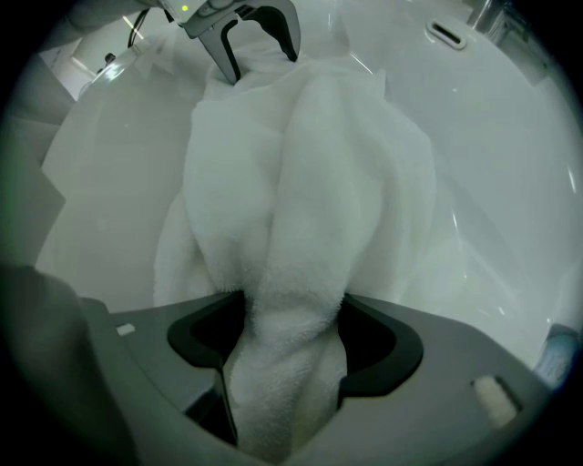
Relative to the camera, the spot at pixel <258, 246> sits at a depth of 75 millimetres.
From the lens, the spot at pixel <234, 278> is about 77 millimetres away.
Relative to the camera, the spot at pixel <319, 240> sits at a depth of 72 millimetres.
The image puts the spot at pixel <334, 276> at a depth of 72 millimetres.
The camera's distance to the spot at pixel <210, 286> comes out to 74 millimetres.
